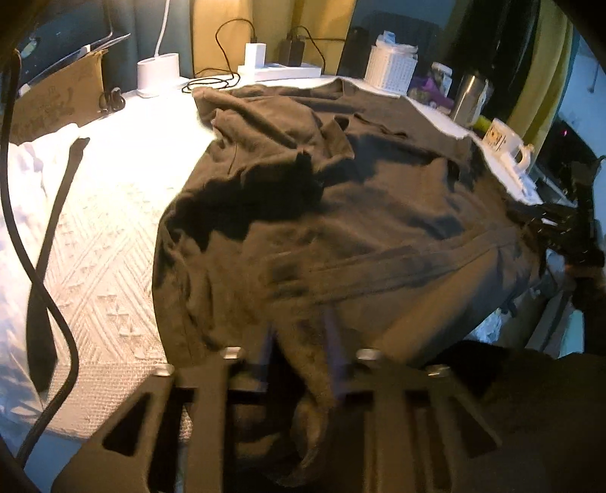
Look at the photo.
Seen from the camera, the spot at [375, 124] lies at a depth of 0.283 m.
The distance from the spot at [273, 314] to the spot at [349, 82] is 0.456 m.
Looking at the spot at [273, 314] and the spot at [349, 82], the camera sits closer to the spot at [273, 314].
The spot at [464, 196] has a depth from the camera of 0.230 m.
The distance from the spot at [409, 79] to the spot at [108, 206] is 0.662 m.
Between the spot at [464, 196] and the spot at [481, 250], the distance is 0.099 m.
